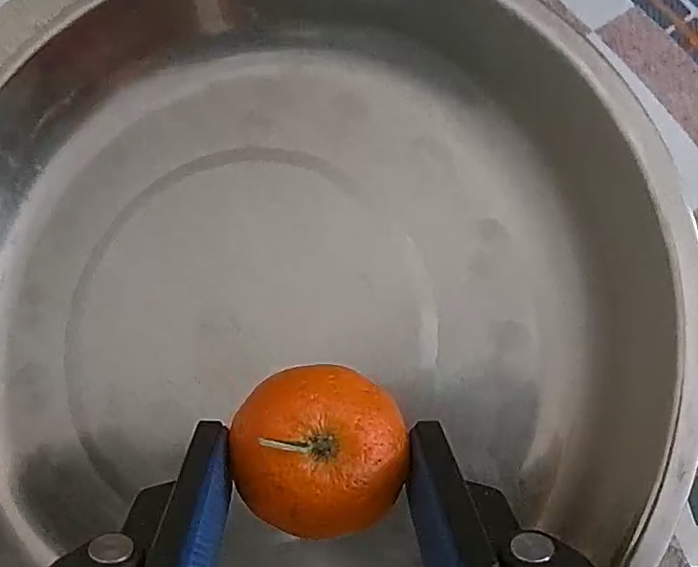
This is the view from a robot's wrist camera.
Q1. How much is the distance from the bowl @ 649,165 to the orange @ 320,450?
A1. I'd say 8.9 centimetres.

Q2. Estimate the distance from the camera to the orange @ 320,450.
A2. I'd say 10.6 centimetres.

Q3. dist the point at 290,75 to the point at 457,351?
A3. My estimate is 9.6 centimetres.

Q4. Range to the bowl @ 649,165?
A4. Estimated at 11.2 centimetres.

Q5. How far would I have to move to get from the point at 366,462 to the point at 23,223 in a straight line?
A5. Around 14.6 centimetres.

